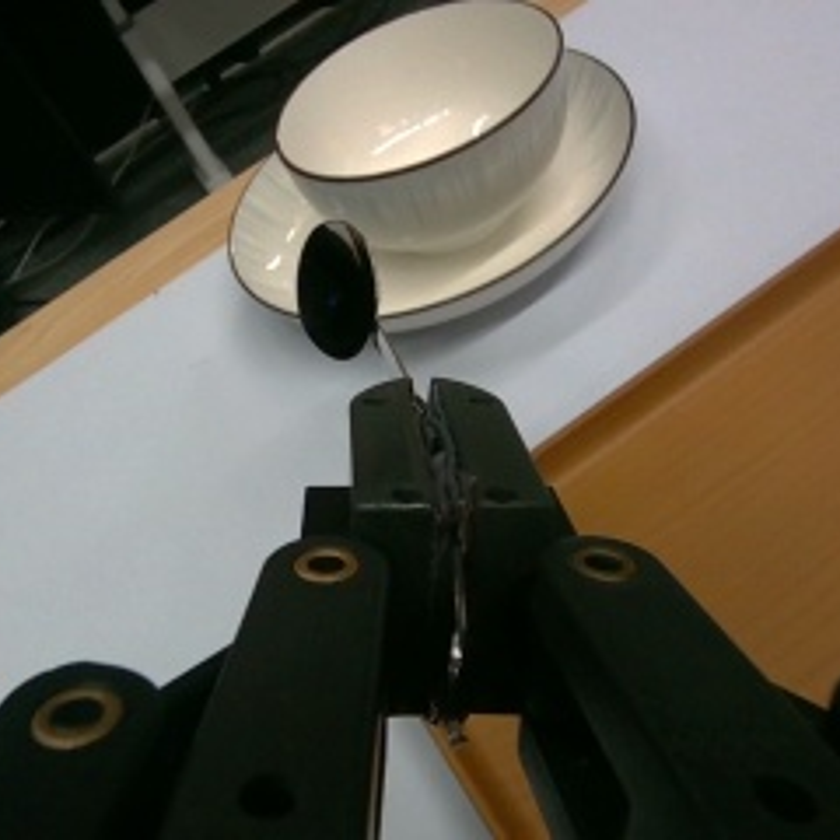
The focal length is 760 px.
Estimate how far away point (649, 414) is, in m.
0.241
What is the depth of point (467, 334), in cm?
29.9
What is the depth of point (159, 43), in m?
1.570
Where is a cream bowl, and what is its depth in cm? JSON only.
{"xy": [418, 120], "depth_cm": 33.5}
